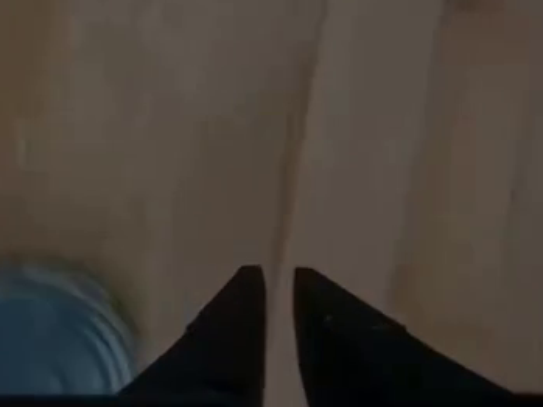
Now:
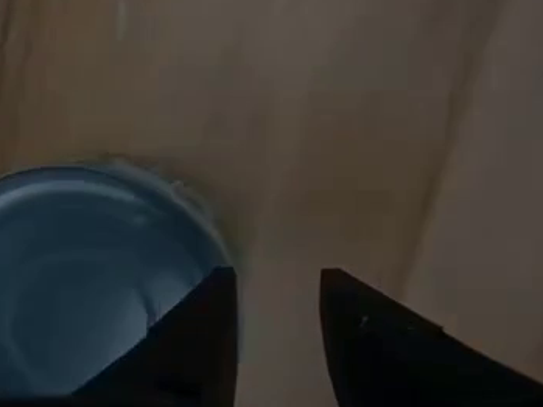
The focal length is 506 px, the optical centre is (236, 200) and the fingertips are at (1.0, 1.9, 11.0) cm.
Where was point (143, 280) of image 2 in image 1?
[58, 362]
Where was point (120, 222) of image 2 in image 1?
[35, 319]
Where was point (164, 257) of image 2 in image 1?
[73, 342]
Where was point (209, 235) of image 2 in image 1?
[110, 321]
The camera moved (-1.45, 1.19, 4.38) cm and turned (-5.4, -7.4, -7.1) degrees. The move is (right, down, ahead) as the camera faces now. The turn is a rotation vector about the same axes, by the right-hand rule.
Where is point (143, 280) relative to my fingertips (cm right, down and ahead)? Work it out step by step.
Same point in image 1: (58, 362)
Lens distortion: small, but there's too little parallax to triangulate reliably
Estimated depth ≈ 14.1 cm
Right of the camera = (x - centre x) × depth / focal length = (143 - 236) × 14.1 / 506 = -2.6 cm
Down from the camera = (y - centre y) × depth / focal length = (280 - 200) × 14.1 / 506 = 2.2 cm
From the fingertips = (right, down, depth) - fingertips = (-2.6, 2.2, 14.1) - (1.0, 1.9, 11.0) = (-3.6, 0.3, 3.1) cm
Is that point where the fingertips would close? no
